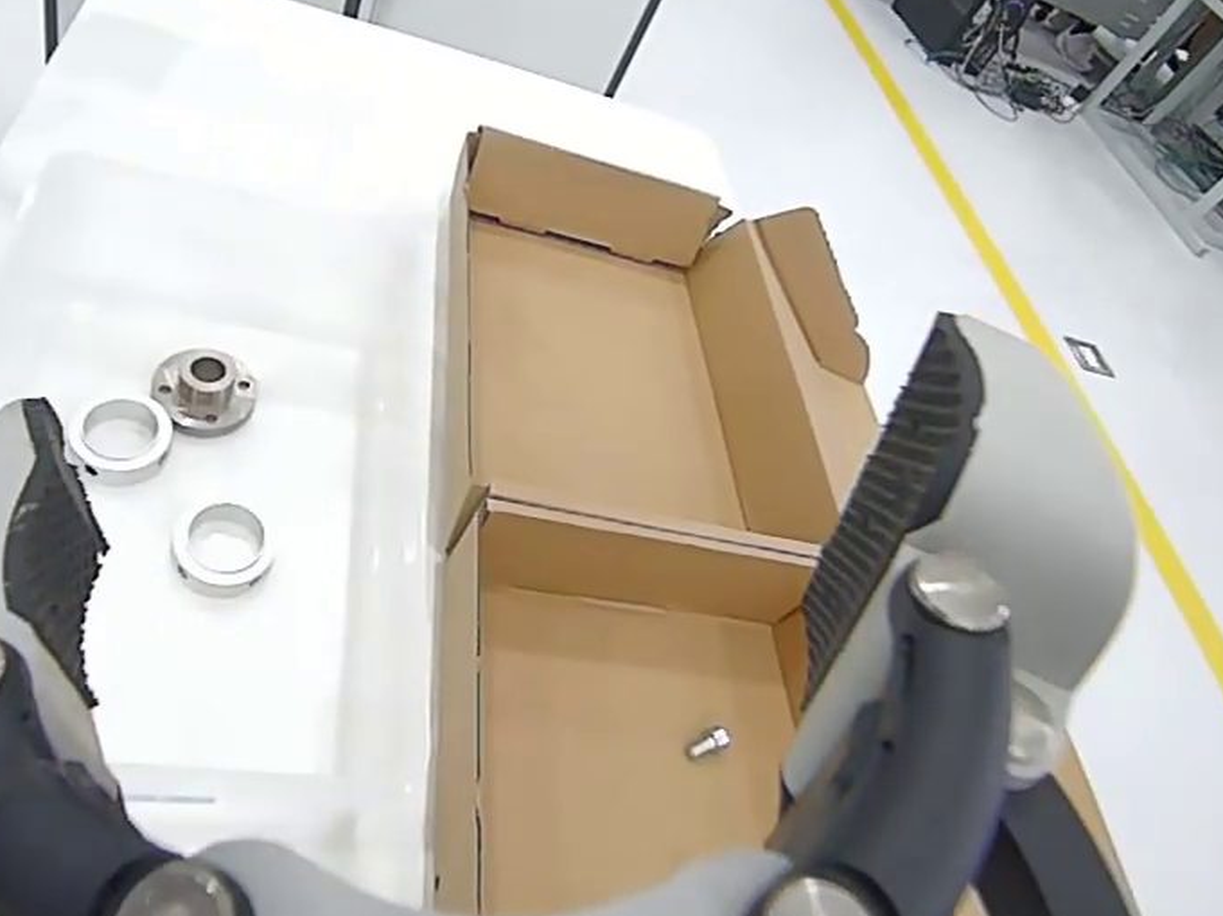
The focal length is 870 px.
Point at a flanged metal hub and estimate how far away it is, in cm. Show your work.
Pixel: (205, 383)
Edges: (202, 349), (202, 437)
Size in pixels = 437 - 349 = 88 px
True size ~ 4.9 cm
Depth = focal length * true size / size in pixels = 870 * 4.9 / 88 = 48.4 cm
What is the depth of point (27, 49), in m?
1.80
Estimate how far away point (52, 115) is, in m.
0.59
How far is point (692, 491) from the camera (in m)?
0.56
